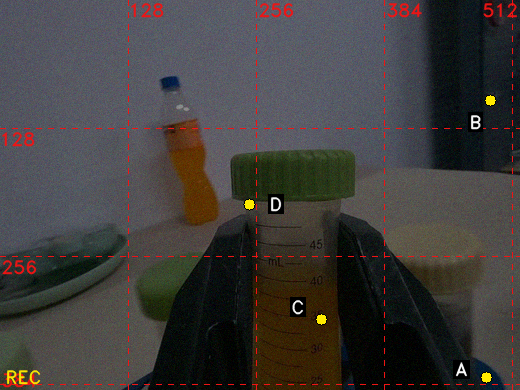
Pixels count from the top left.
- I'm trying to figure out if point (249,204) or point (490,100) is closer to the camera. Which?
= point (249,204)
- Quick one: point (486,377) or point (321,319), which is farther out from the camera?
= point (486,377)
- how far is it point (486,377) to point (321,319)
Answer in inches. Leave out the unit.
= 4.3
